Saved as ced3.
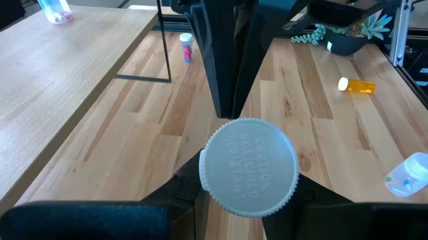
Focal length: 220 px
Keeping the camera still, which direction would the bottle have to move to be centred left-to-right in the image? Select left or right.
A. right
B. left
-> B
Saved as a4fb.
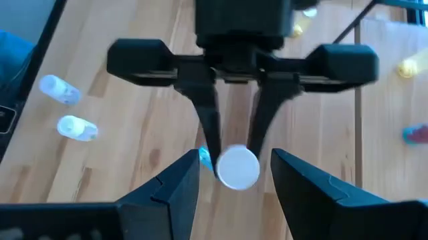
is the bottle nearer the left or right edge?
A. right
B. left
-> B
